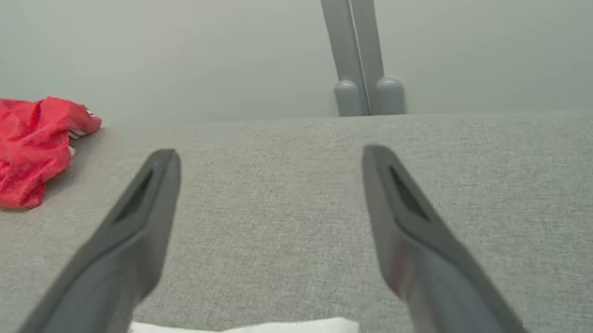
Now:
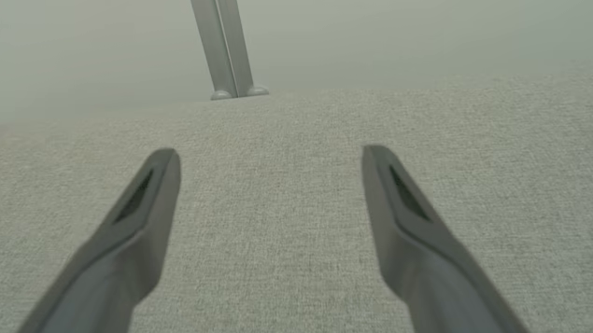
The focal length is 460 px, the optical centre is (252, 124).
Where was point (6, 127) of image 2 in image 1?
[124, 139]
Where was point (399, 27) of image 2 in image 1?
[582, 12]
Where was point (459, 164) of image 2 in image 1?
out of view
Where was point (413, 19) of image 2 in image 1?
out of view
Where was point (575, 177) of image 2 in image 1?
out of view
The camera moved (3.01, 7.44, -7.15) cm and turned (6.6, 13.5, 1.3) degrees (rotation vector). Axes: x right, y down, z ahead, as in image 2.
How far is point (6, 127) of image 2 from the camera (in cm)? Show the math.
In image 1: (124, 139)
Lens distortion: small
With the camera's turn undone = (124, 139) rotated by (-6.6, -13.5, -1.3) degrees = (-5, 202)
Parallax in y = 202 - 127 = 75 px
Pixels from centre = 202 - 124 = 78 px
Depth = (focal length * move down - pixels from centre * move ahead) / parallax = (460 * 7.44 - 78 * (-7.15)) / 75 = (3422.4 - (-557.7)) / 75 = 3980.1 / 75 = 53.1 cm
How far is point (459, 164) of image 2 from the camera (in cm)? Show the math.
In image 1: out of view, so can't triangulate
Depth ≈ 30.4 cm
